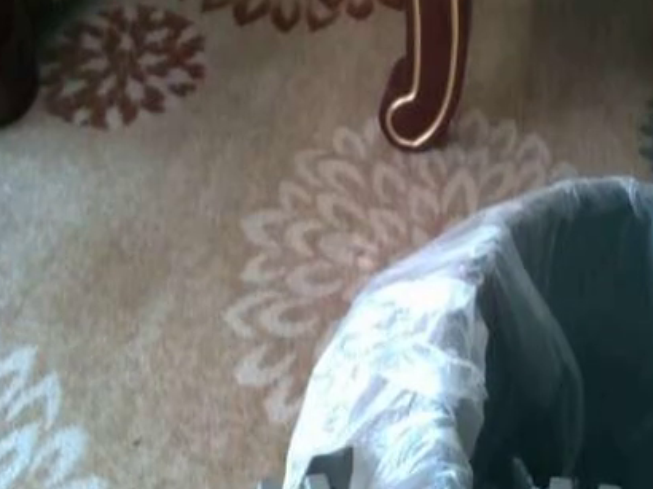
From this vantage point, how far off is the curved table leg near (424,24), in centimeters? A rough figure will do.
57 cm
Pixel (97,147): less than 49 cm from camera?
nope
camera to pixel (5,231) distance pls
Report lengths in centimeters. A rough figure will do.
63 cm
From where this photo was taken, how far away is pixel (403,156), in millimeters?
665 mm
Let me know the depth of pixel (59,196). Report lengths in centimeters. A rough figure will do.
66 cm
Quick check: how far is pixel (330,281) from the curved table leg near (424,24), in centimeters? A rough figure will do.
23 cm
